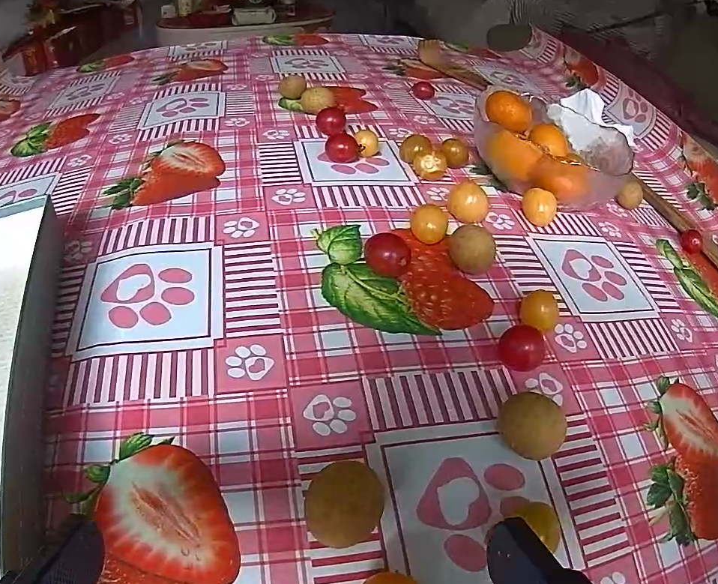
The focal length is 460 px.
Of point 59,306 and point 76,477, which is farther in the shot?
point 59,306

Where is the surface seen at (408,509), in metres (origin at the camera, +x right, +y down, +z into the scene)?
(0.019, 0.074, 0.148)

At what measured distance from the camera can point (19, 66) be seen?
2087 millimetres

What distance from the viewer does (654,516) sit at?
0.504 feet

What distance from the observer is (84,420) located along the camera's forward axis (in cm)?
15.5

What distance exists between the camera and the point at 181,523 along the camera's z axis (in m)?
0.13

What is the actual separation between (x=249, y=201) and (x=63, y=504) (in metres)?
0.20

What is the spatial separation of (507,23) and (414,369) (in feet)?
5.13

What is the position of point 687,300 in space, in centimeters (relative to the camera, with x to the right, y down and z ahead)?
(23.0, -0.7, 26.5)

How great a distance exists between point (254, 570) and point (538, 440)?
0.11 meters

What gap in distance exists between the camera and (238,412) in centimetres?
16.9

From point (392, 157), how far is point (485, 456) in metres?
0.23

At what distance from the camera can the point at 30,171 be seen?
0.30 meters

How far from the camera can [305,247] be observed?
0.795 feet

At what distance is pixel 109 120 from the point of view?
364 mm

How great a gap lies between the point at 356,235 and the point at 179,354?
0.12 meters

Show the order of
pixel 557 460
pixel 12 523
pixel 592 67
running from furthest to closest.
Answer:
1. pixel 592 67
2. pixel 557 460
3. pixel 12 523

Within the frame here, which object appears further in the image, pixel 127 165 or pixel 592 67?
pixel 592 67

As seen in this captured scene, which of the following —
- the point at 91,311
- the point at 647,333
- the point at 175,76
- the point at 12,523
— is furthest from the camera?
the point at 175,76

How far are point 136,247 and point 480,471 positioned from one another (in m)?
0.20

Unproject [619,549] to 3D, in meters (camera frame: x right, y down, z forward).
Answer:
(0.109, 0.094, 0.142)

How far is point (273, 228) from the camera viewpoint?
25.2cm

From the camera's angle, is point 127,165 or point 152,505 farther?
point 127,165
